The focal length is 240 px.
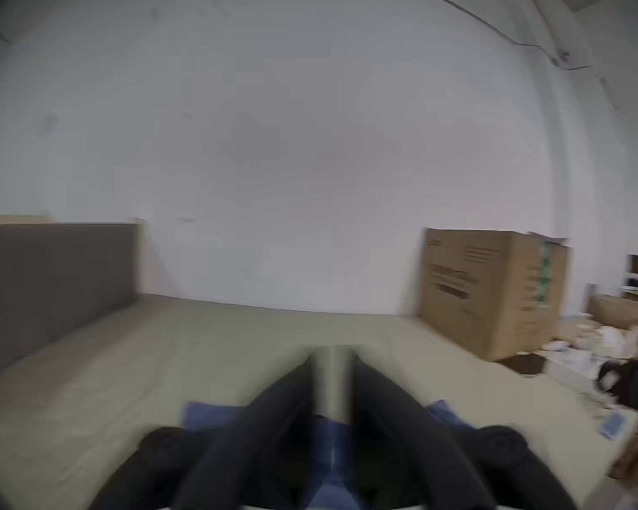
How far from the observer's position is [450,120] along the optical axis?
126.5 centimetres

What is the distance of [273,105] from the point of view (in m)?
1.096

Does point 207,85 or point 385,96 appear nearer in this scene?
point 207,85

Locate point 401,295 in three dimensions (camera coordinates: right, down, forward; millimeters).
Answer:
(458, 227, 1287)

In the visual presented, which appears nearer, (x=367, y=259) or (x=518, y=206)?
(x=367, y=259)

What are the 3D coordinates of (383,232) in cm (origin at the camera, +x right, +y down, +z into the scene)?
(33.9, -11.8, 124.3)

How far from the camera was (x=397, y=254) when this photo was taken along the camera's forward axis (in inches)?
49.85

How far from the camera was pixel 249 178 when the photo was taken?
3.659 feet

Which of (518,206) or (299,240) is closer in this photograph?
(299,240)

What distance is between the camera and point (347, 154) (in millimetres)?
1182

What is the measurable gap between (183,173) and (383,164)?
105.2 cm

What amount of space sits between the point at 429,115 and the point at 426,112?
2.9 cm

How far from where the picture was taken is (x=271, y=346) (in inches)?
32.36

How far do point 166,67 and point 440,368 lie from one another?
2028 mm

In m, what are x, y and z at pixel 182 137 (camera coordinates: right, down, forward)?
(-0.717, -0.605, 1.035)

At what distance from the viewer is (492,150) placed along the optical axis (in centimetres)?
133.8

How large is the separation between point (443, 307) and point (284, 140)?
1.146 metres

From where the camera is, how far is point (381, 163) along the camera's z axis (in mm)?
1214

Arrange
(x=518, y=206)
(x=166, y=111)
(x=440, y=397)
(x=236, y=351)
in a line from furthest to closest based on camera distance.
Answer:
(x=518, y=206) → (x=166, y=111) → (x=236, y=351) → (x=440, y=397)

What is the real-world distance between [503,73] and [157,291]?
10.342 feet

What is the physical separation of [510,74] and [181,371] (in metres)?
3.097

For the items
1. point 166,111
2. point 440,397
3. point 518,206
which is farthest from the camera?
point 518,206

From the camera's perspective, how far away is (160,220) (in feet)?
3.476
